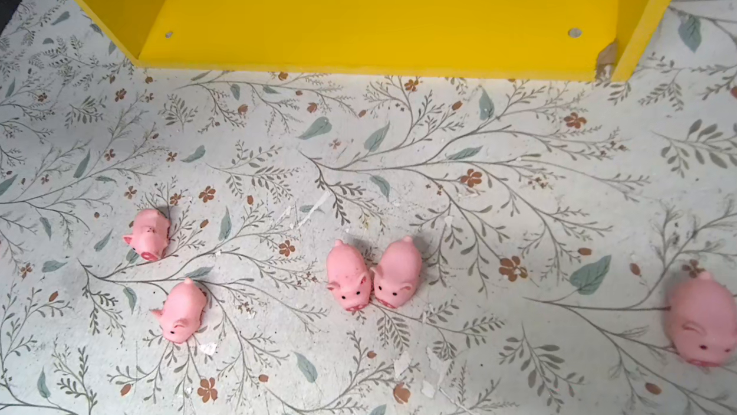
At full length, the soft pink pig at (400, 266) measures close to 45 millimeters.
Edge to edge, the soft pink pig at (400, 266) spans 31 millimeters.
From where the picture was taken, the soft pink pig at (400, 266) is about 286 millimeters away.
